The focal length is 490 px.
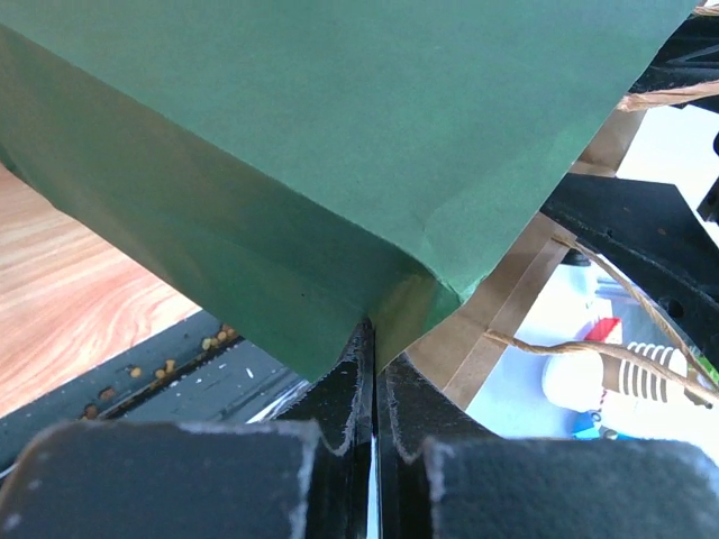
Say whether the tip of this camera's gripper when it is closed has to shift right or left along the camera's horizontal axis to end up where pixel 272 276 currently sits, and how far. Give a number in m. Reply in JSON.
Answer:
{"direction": "left", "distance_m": 0.031}

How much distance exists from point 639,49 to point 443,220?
0.079 m

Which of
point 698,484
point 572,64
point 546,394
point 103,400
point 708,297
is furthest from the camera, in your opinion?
point 546,394

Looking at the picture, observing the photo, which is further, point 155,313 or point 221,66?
point 155,313

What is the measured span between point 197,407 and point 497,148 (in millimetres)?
315

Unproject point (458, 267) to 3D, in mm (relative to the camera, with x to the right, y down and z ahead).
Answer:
(20, 0, 98)

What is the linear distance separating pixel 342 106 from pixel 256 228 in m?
0.040

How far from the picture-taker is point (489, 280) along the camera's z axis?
21.7 cm

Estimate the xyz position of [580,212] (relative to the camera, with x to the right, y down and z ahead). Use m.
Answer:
(0.089, -0.023, 0.191)

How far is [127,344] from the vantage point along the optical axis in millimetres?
320

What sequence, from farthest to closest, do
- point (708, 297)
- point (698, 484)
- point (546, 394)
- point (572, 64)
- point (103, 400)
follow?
point (546, 394), point (103, 400), point (708, 297), point (572, 64), point (698, 484)

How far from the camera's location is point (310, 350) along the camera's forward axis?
16.9 centimetres

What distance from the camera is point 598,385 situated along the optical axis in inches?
29.67

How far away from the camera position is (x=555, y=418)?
0.820 m

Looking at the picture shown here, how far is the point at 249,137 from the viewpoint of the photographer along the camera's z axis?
11.6 centimetres

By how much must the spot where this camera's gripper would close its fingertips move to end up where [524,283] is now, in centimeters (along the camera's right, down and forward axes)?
(6.9, -1.3, 6.6)

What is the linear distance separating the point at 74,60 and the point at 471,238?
4.54 inches

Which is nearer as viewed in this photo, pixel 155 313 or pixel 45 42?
pixel 45 42

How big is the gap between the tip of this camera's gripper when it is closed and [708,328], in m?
0.123

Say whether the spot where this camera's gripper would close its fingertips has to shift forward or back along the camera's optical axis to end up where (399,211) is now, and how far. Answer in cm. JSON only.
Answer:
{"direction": "back", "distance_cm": 4.5}

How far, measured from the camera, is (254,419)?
38.2 cm

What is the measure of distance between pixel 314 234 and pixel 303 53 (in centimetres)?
4.7

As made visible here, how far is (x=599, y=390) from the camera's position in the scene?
29.77 inches

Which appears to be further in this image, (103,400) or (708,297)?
(103,400)

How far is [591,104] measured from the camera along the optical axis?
0.117 metres

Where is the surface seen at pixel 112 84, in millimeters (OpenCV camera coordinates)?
(-64, -48, 127)

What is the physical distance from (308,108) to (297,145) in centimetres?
1.1
